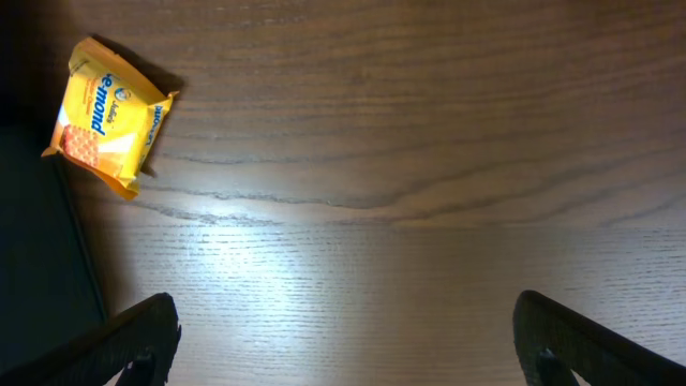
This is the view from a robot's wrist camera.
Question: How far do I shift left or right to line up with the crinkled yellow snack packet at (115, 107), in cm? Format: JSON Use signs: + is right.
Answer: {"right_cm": -13.2}

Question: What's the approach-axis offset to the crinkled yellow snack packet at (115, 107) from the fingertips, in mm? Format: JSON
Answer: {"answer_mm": 130}

